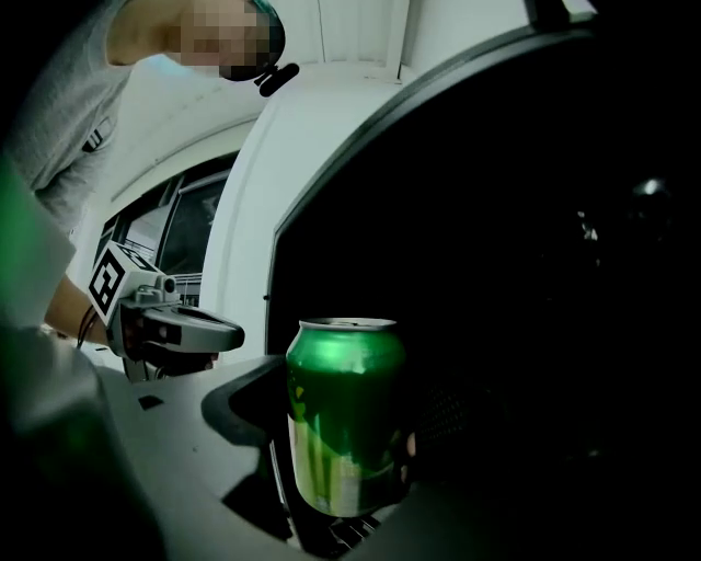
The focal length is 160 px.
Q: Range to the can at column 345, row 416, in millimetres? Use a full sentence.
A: The distance between the lens and the can at column 345, row 416 is 77 millimetres.
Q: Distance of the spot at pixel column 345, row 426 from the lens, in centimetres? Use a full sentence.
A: Looking through the camera, the spot at pixel column 345, row 426 is about 7.6 centimetres away.
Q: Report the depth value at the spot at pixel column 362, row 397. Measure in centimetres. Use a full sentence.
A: From the lens, the spot at pixel column 362, row 397 is about 7.9 centimetres away.
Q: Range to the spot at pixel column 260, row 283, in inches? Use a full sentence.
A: From the viewpoint of this photo, the spot at pixel column 260, row 283 is 20.1 inches away.
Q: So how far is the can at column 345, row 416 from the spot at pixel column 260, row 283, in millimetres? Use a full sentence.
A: The real-world distance between the can at column 345, row 416 and the spot at pixel column 260, row 283 is approximately 529 millimetres.
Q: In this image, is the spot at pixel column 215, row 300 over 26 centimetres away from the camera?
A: yes
